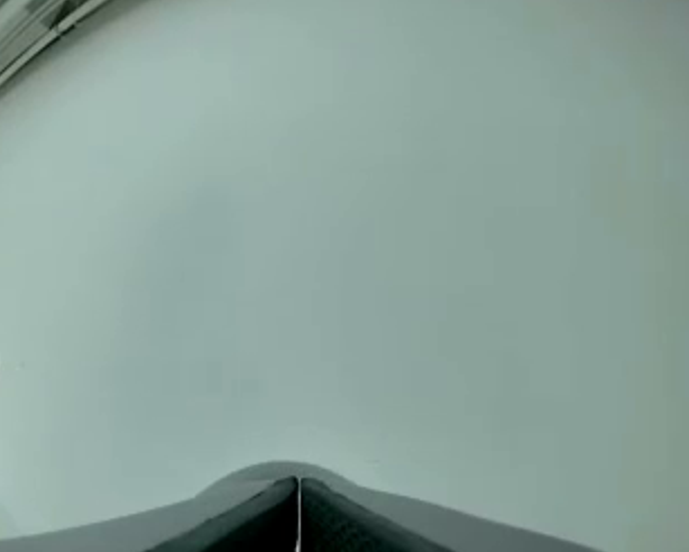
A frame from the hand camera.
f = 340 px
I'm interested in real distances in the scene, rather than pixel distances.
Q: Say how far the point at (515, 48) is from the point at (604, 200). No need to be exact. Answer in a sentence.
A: In the real scene, the point at (515, 48) and the point at (604, 200) are separated by 339 mm, point to point.
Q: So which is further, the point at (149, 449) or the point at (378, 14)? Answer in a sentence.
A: Comparing the point at (378, 14) and the point at (149, 449), the more distant object is the point at (378, 14).
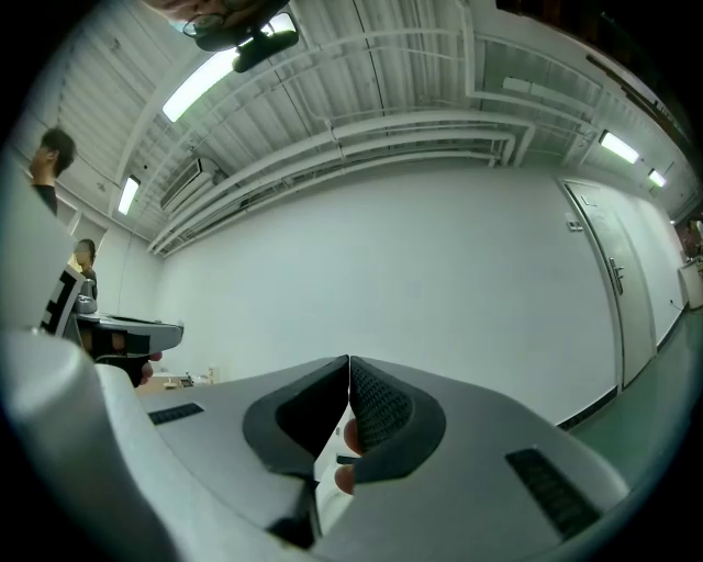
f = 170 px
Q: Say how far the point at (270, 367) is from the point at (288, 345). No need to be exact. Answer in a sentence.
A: In the real scene, the point at (270, 367) and the point at (288, 345) are separated by 234 mm, point to point.
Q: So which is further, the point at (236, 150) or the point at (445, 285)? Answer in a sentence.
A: Comparing the point at (445, 285) and the point at (236, 150), the more distant object is the point at (236, 150).
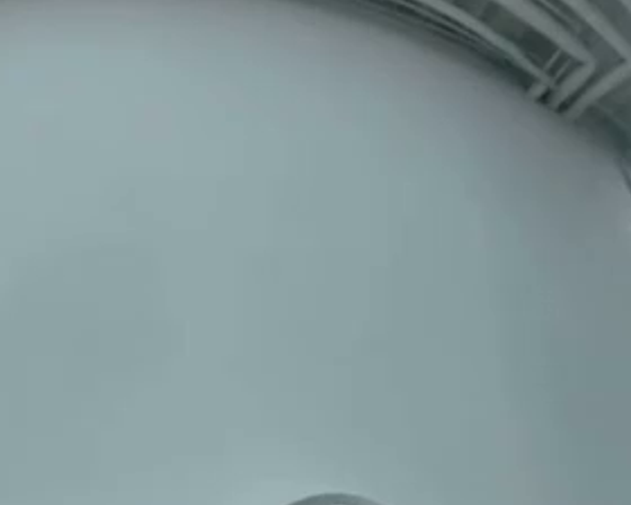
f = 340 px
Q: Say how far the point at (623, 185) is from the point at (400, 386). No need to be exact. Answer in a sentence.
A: In the real scene, the point at (623, 185) and the point at (400, 386) are separated by 1960 mm, point to point.
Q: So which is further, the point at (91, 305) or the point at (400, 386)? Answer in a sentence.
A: Comparing the point at (400, 386) and the point at (91, 305), the more distant object is the point at (400, 386).
